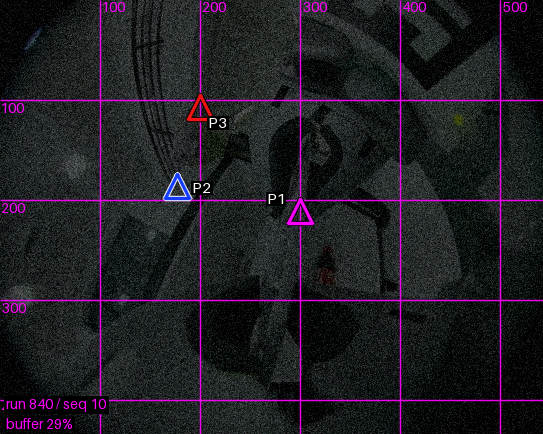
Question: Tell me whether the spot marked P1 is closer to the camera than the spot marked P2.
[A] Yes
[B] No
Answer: [A] Yes

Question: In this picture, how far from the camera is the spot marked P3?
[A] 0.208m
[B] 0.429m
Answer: [A] 0.208m

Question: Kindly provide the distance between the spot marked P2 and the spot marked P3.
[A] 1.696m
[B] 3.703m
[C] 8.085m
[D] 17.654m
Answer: [B] 3.703m

